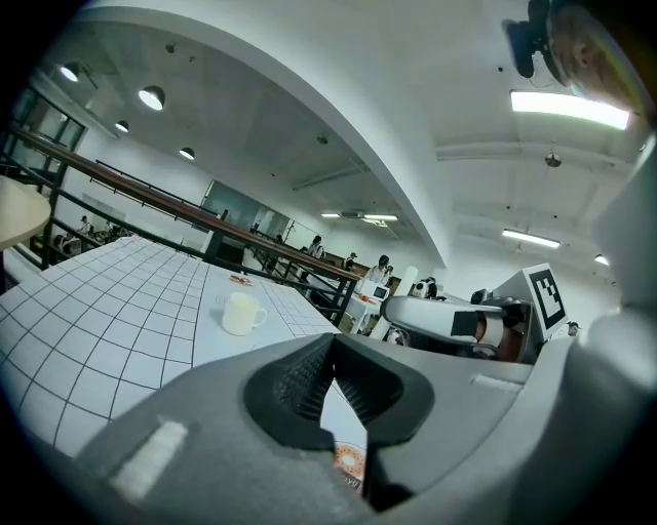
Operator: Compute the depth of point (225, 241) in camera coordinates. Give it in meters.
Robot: About 5.06m.
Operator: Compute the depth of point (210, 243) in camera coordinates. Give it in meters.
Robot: About 0.77m.
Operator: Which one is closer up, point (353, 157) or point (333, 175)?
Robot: Point (353, 157).
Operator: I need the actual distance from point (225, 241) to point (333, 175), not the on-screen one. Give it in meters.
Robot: About 4.41m.
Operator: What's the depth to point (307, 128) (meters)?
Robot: About 2.74m.
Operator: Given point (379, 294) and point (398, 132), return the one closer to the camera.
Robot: Point (398, 132).
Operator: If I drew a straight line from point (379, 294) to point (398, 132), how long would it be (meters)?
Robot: About 2.25m.
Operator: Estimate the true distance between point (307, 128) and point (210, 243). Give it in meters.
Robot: About 3.41m.
